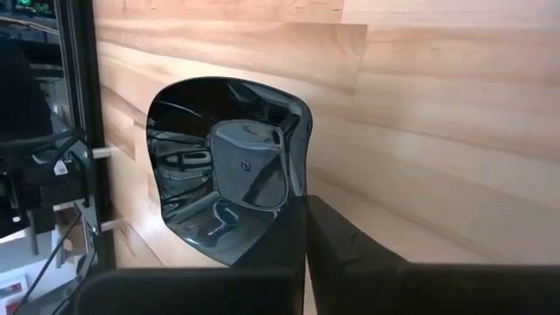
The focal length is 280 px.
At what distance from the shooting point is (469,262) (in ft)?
0.317

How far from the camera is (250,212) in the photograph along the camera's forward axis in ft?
0.434

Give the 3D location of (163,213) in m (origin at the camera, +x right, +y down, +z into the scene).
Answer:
(-0.059, 0.028, 0.145)

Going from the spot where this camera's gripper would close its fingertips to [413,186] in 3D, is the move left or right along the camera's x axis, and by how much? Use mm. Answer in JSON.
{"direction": "right", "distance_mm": 40}

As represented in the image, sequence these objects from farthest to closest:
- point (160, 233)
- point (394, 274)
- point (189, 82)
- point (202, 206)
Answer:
point (160, 233)
point (202, 206)
point (189, 82)
point (394, 274)

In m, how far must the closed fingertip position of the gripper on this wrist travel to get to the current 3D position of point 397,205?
0.037

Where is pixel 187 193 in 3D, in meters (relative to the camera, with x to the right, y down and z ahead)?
(-0.044, 0.017, 0.140)

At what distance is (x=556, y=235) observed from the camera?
8.0cm

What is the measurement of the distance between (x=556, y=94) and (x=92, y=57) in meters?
0.400

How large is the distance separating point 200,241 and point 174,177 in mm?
34

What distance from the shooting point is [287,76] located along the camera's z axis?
13.9 centimetres

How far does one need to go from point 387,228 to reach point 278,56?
9.4cm

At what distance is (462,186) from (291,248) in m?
0.067

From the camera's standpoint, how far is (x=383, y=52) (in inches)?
4.14

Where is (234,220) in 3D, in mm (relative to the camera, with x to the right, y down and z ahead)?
(-21, 29, 135)

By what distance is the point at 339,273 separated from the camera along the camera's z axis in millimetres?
64

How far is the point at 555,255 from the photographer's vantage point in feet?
0.266

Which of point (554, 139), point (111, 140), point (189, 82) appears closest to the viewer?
point (554, 139)

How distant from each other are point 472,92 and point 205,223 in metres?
0.121

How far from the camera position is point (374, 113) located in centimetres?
11.2

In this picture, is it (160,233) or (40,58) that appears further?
(40,58)

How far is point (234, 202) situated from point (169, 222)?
0.039 m

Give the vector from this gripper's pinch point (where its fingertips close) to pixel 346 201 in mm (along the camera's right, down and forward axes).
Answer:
(20, 0, 18)

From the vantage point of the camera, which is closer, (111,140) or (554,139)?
(554,139)

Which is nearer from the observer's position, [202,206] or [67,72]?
[202,206]

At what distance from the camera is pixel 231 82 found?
0.113 m

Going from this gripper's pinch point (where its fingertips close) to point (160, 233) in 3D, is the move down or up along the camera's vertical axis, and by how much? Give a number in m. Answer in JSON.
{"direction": "down", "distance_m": 0.056}
